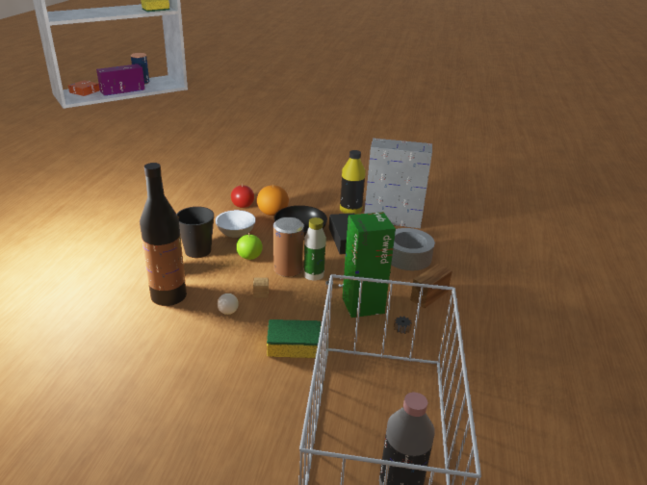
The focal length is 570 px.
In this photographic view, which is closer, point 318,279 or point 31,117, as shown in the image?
point 318,279

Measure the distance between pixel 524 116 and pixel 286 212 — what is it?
48.76 inches

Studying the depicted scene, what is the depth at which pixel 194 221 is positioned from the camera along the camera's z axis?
1343mm

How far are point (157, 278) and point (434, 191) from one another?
34.69 inches

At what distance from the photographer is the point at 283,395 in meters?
0.98

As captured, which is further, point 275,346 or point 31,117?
point 31,117

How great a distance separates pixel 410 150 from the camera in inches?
54.33

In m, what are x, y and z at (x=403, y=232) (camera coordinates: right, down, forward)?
(0.191, -0.024, 1.369)

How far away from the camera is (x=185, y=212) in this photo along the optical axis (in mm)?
1322

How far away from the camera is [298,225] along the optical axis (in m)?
1.23

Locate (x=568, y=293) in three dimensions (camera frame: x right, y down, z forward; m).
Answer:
(0.532, 0.110, 1.271)

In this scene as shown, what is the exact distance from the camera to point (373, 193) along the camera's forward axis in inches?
57.19

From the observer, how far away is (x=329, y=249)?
137.7cm

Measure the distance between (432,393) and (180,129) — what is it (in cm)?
140.6

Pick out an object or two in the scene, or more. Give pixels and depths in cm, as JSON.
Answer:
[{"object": "bottle", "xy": [162, 242], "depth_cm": 108.3}, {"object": "block", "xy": [431, 277], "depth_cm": 119.9}, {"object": "box", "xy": [368, 262], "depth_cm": 109.6}, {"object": "cup", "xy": [196, 234], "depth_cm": 127.5}]

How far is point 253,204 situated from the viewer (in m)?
1.56

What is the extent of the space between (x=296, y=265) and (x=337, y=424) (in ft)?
1.38
